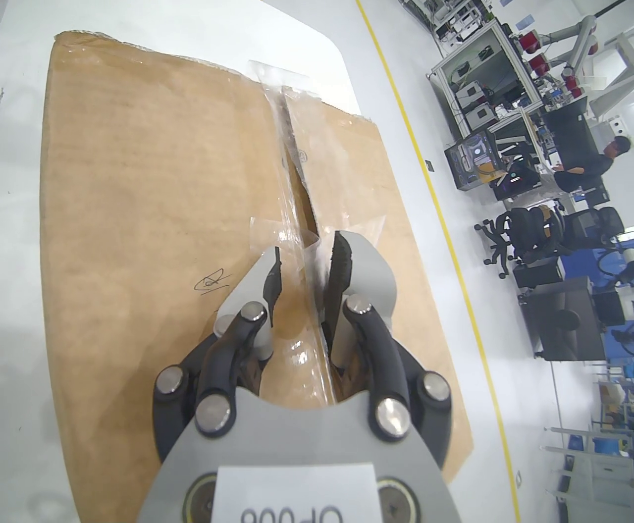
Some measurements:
How far is pixel (278, 382) away from the small black pen scribble at (212, 283), in centimeters? Reply in plain English.
It comes to 5.8 cm.
So how much further back is the small black pen scribble at (212, 283) than pixel (405, 389), then, in centimeters? Reply in plain English.
Close to 5.0 cm.
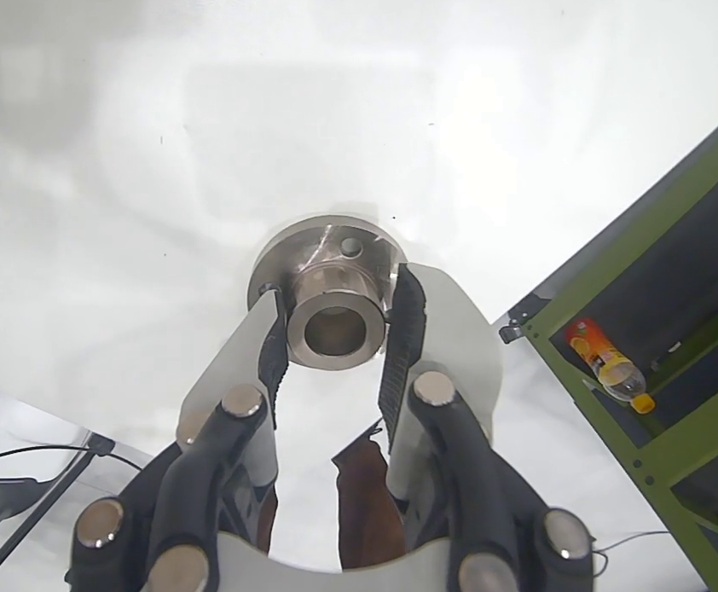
How far is the silver flanged metal cylinder at (328, 260) away from pixel (516, 374), in centimeters? Reply in plain English.
It comes to 101.7 cm.
So how much further back is pixel (620, 167) than pixel (104, 585), then, in centimeters? Reply in plain English.
Close to 7.2 cm.
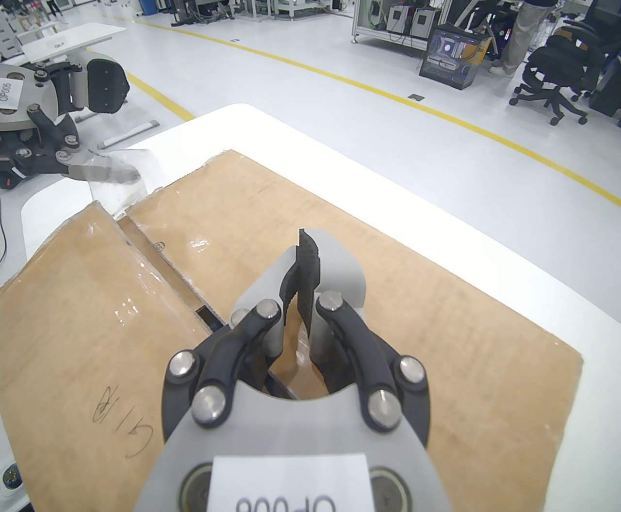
How far is pixel (62, 447) away from the box at (437, 349), in centimeters? Reply in plain English.
It comes to 19.4 cm.
So how much further back is pixel (341, 55) than the box at (437, 349), then, in centimeters? Reply in plain English.
Close to 246.9 cm.
